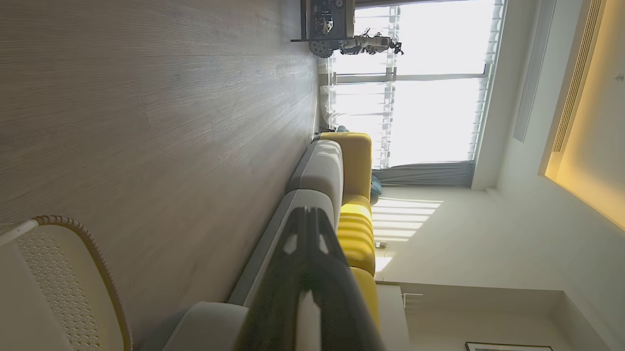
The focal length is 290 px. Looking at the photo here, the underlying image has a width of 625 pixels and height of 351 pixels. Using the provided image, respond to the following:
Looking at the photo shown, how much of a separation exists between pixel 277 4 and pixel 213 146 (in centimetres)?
122.0

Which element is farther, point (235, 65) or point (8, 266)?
point (235, 65)

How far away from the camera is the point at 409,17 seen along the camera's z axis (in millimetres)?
3493

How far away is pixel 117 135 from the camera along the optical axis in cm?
59.1

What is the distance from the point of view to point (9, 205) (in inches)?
15.59

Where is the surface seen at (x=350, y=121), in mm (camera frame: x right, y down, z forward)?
(514, -753, 4007)

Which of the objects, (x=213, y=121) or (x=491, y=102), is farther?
(x=491, y=102)

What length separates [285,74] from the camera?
197.4cm

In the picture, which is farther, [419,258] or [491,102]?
[491,102]

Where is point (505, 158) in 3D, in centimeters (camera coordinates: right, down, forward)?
(262.2, -23.2, 386.7)

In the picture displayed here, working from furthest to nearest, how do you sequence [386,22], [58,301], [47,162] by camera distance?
[386,22] > [47,162] > [58,301]

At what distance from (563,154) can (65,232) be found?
13.345ft

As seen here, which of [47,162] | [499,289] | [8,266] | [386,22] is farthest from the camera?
[386,22]

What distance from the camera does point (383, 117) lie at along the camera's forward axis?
13.030 ft

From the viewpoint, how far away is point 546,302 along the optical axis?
2418mm

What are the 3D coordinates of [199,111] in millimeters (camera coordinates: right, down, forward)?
(-353, -200, 906)

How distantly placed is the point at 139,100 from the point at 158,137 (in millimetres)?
99

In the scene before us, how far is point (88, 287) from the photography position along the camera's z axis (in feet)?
1.22

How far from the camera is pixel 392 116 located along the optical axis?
13.002ft

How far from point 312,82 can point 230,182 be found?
7.432ft

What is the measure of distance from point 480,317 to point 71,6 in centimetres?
310.1

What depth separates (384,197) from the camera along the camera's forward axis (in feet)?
12.32

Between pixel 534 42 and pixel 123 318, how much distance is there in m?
4.40
